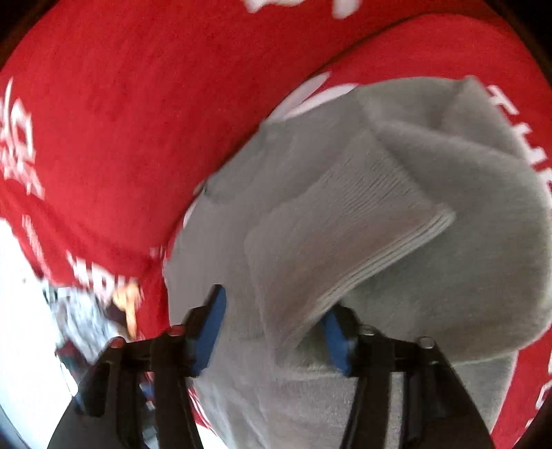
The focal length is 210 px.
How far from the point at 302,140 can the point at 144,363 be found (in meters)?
0.187

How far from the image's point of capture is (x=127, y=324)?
2.102ft

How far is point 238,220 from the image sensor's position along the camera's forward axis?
215 mm

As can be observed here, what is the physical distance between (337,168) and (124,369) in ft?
0.525

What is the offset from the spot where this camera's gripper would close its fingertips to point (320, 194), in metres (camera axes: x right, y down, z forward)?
(0.032, -0.063, 0.006)

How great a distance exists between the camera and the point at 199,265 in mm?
265

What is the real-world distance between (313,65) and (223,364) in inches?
13.65

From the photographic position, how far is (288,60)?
15.2 cm

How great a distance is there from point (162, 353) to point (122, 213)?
1.027 feet

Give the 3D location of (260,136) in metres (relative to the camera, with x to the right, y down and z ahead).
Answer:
(-0.011, -0.107, 0.213)

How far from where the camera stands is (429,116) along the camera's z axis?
0.288 feet

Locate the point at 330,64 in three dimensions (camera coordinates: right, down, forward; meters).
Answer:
(0.061, -0.172, 0.154)

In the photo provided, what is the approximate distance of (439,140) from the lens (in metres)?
0.083

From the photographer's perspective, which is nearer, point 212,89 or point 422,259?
point 422,259

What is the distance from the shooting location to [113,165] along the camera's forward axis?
0.659ft

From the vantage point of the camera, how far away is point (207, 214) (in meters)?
0.266

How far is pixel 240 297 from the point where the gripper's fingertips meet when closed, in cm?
7.9

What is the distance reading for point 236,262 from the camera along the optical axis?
0.208m

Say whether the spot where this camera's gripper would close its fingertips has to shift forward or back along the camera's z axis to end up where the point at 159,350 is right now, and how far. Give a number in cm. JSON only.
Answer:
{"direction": "back", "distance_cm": 6.6}

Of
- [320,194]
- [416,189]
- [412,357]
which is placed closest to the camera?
[412,357]

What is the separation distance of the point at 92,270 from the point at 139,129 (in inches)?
21.00

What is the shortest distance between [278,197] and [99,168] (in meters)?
0.235

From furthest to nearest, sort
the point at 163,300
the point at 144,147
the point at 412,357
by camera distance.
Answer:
the point at 163,300, the point at 144,147, the point at 412,357

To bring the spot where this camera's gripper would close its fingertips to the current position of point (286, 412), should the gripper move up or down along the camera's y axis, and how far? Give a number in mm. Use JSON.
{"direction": "down", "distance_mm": 122}

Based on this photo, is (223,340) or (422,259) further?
(223,340)

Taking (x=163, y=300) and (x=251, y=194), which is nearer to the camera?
(x=251, y=194)

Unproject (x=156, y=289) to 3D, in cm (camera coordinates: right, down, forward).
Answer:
(-30.2, 14.4, 48.9)
